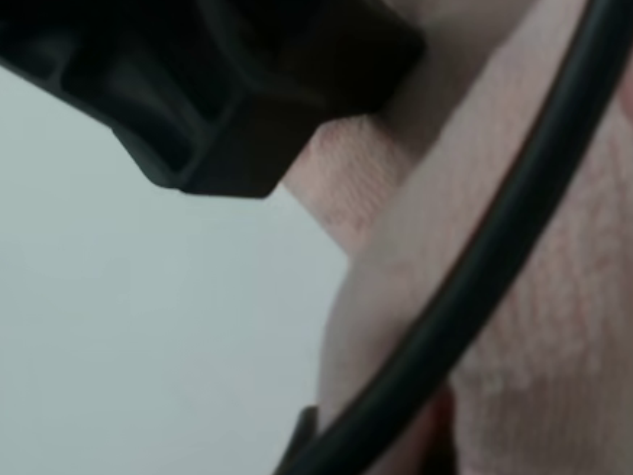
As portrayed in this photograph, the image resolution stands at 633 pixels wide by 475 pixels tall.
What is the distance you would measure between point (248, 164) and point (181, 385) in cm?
14.4

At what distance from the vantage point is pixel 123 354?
0.887 feet

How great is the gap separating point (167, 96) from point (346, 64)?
0.040 meters

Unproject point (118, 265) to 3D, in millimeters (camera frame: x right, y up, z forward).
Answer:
(-59, -8, 269)

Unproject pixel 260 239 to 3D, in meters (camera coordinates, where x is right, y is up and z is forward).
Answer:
(-0.015, -0.001, 0.229)

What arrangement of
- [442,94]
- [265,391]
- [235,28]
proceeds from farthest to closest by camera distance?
[265,391]
[442,94]
[235,28]

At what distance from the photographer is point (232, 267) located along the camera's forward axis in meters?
0.237

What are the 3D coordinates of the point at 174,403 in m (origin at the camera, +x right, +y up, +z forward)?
(-0.041, -0.047, 0.257)

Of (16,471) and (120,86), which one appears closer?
(120,86)

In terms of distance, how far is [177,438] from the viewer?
25.7cm

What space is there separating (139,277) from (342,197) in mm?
96

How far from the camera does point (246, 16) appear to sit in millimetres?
133

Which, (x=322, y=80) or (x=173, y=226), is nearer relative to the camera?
(x=322, y=80)

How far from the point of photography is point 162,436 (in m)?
0.261

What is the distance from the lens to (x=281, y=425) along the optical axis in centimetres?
23.0

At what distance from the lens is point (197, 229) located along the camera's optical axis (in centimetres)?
24.5

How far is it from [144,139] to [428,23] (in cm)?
7.3

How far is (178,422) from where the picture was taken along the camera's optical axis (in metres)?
0.256

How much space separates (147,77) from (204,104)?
11 mm

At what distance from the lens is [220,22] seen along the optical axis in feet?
0.383

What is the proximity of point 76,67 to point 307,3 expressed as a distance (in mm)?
35

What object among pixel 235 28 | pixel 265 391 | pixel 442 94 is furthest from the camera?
pixel 265 391
